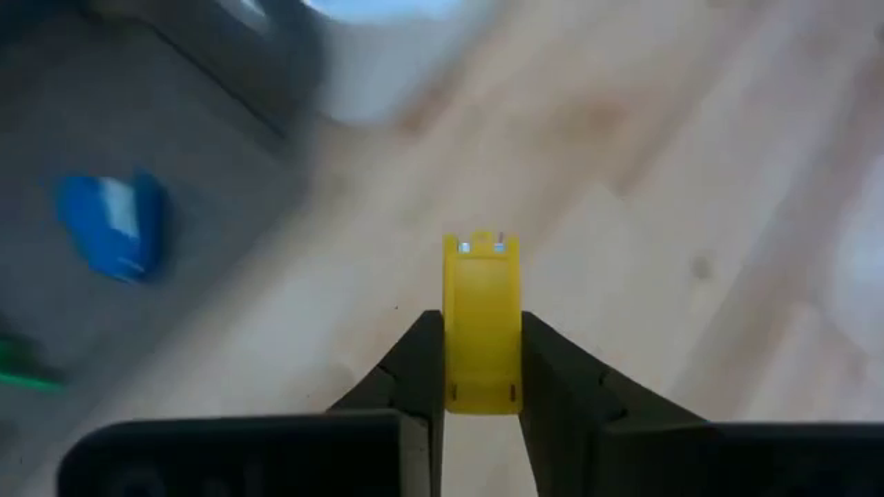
end effector advance needed to reach the grey bin located at [152, 152] (inches): 3.5
the grey bin located at [152, 152] lateral position vs fingertips (inches; use signs: + is left): +5.2
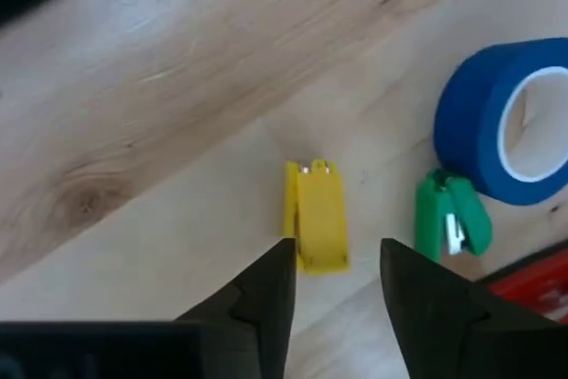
end effector advance needed to reach the small yellow clip located at [317, 215] (inches): 0.3
the green clip located at [451, 217] lateral position vs fingertips (inches; positive means left): -1.9
